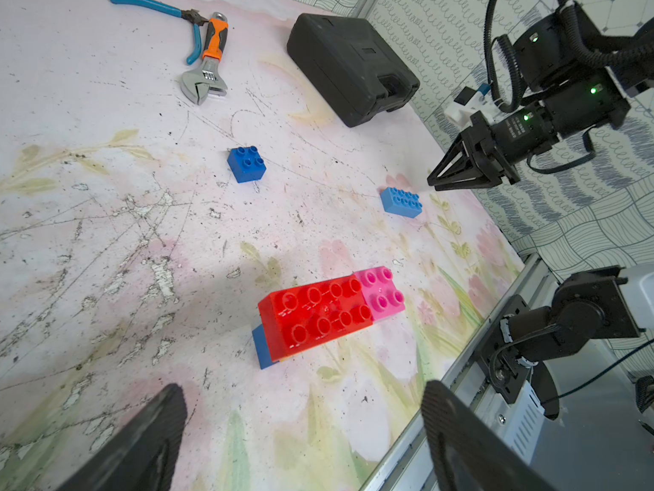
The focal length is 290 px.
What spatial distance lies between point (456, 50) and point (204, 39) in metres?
0.58

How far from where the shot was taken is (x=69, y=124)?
240mm

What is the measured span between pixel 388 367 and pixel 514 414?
20.3 centimetres

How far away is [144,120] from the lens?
11.17 inches

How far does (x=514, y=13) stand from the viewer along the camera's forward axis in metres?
0.59

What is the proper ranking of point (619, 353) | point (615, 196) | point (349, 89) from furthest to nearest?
point (619, 353)
point (615, 196)
point (349, 89)

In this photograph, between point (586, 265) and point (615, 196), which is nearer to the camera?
point (615, 196)

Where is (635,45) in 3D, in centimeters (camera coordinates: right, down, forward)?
(29.7, -18.2, 29.8)

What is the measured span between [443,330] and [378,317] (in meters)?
0.26

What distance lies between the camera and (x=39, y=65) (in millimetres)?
246

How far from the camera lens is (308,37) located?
18.19 inches

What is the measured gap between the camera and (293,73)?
48.1cm

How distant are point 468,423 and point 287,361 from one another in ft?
0.67

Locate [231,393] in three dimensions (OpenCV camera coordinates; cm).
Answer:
(-7.6, 10.9, 22.5)

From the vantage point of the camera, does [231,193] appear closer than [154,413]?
No

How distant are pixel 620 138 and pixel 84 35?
83.4 cm

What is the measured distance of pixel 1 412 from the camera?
15.3cm

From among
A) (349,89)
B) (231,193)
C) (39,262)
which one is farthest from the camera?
(349,89)

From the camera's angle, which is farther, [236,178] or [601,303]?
[601,303]

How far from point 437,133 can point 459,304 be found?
0.48 metres

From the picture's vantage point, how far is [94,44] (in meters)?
0.29

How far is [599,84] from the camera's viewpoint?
12.98 inches

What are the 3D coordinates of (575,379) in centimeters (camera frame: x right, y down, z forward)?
(40.9, 20.7, 51.8)
